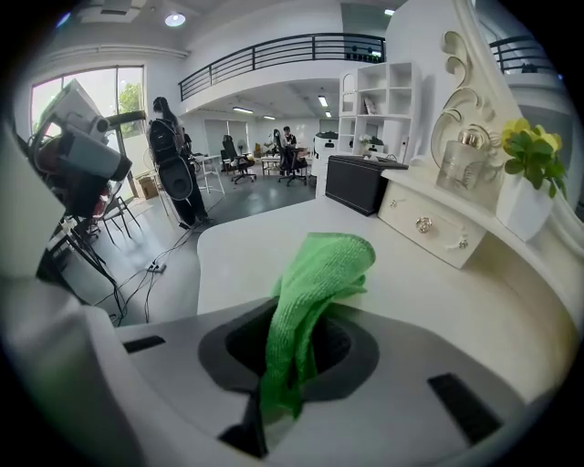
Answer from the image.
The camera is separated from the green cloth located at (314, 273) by 8.3 centimeters.
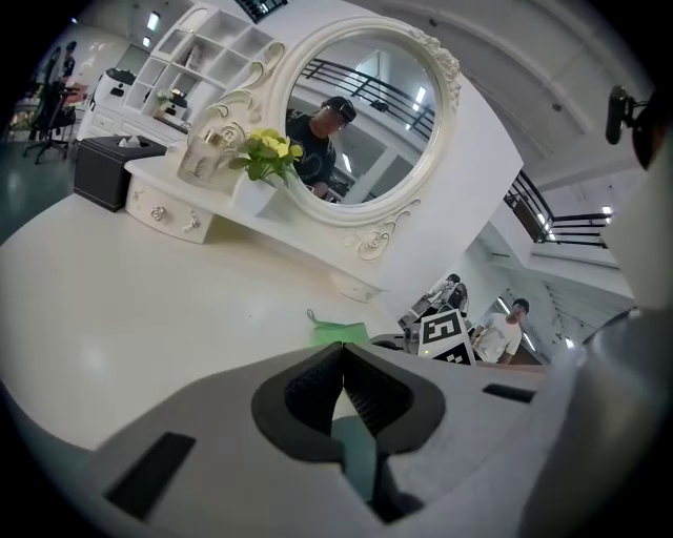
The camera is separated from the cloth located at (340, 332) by 25.0 centimeters.
